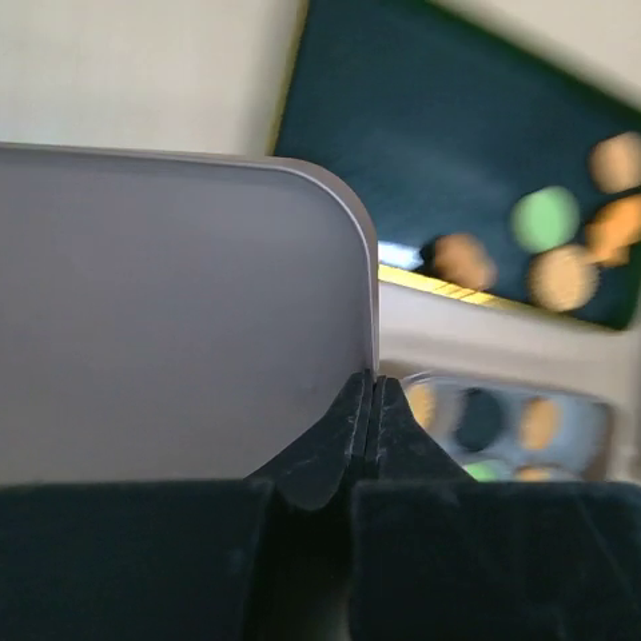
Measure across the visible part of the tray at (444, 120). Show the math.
Physical size ≈ 19.0 cm
Edge pixels: (392, 280), (505, 41)
Apparent size = √((505 − 392)² + (280 − 41)²) = 264 px
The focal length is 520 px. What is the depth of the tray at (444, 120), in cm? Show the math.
Depth = focal length × physical size ÷ apparent size = 520 × 19.0 ÷ 264 = 37.4 cm
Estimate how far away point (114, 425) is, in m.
0.157
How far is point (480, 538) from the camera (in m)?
0.031
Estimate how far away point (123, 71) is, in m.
0.282
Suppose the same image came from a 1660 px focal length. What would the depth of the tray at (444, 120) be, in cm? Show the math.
Depth = focal length × physical size ÷ apparent size = 1660 × 19.0 ÷ 264 = 119.5 cm
